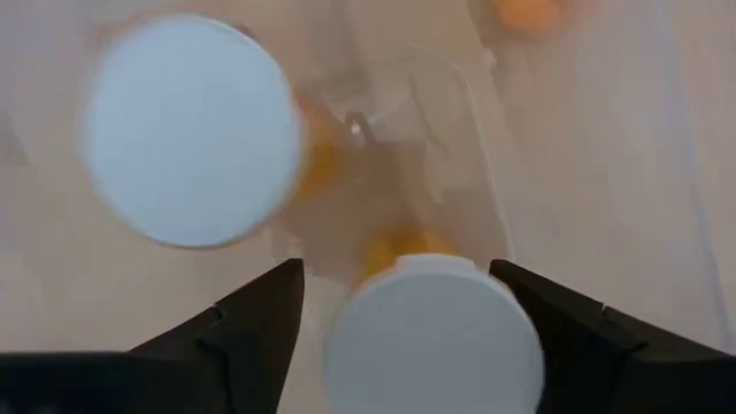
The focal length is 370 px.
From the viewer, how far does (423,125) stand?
0.138 m

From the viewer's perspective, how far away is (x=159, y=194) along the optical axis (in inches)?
2.84

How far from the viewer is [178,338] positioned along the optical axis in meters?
0.060

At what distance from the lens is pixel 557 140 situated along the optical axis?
5.38 inches

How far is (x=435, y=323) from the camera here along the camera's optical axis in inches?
2.77

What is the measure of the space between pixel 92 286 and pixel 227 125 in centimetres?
13.3

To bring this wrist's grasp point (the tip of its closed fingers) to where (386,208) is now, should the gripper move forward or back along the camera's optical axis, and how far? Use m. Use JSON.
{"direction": "forward", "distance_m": 0.035}

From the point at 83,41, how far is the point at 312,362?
156 mm

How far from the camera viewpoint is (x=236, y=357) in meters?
0.062

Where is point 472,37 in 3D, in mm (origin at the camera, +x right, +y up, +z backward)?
(38, 62, -133)

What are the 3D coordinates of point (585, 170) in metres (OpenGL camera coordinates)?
(0.082, 0.014, -0.138)

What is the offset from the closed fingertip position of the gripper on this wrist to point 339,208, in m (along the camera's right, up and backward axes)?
(-0.021, 0.019, -0.036)

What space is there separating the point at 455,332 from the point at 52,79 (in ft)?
0.575

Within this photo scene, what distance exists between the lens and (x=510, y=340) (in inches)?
2.80

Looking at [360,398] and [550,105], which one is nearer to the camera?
[360,398]

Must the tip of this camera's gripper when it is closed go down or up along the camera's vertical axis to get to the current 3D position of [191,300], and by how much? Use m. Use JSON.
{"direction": "down", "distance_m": 0.020}

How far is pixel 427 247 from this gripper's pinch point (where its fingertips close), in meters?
0.039

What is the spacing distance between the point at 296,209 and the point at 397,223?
40 millimetres

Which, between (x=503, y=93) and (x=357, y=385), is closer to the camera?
(x=357, y=385)

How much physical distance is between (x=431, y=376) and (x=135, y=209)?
0.220ft

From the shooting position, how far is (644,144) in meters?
0.135

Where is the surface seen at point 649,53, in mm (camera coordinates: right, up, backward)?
(101, 55, -130)

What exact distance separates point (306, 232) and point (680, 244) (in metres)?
0.144

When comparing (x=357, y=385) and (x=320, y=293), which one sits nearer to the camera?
(x=357, y=385)

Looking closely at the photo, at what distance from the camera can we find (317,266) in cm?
14.9
